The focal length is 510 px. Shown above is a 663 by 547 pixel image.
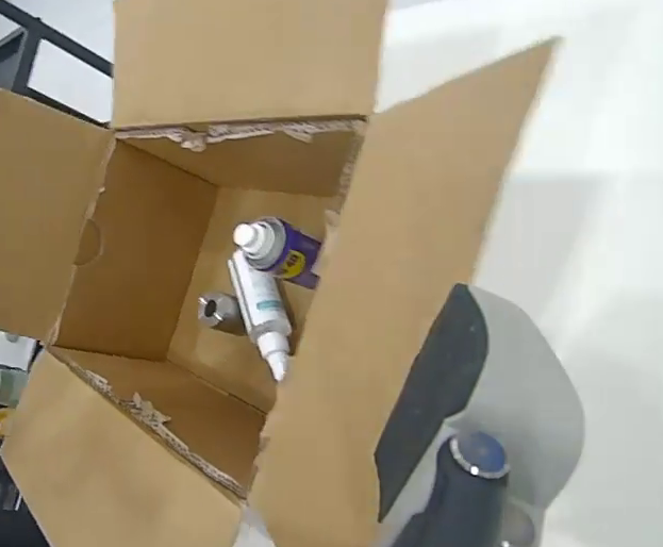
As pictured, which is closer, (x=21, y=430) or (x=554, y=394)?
(x=554, y=394)

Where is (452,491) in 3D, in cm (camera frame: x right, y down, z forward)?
(1.6, 3.0, 7.8)

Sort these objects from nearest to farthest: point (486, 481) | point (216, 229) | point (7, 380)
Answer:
point (486, 481) → point (216, 229) → point (7, 380)

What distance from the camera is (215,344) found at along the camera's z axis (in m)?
0.55

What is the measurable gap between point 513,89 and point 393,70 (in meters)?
0.32

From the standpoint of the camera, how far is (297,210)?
515mm

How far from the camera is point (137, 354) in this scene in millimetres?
553

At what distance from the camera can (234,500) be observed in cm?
29.4

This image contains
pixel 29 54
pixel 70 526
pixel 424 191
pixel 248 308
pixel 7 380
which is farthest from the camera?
pixel 7 380

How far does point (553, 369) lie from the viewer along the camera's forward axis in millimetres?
95

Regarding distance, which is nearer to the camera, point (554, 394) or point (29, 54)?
point (554, 394)

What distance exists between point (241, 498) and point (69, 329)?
28.8 cm

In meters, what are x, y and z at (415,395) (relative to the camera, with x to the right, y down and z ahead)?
(0.014, 0.022, 0.099)

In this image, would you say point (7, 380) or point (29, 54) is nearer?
point (29, 54)

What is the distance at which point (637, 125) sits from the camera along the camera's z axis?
1.230 feet

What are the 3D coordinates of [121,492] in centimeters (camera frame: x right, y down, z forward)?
(-14.3, 15.4, 33.8)

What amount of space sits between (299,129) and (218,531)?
24.3 centimetres

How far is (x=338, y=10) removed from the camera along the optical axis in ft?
0.98

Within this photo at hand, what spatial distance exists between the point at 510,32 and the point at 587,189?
14.8 cm

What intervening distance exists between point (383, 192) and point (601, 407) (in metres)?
0.21

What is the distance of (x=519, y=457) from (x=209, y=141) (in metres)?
0.37

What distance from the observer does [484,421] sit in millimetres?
88

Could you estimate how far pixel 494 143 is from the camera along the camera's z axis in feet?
0.65
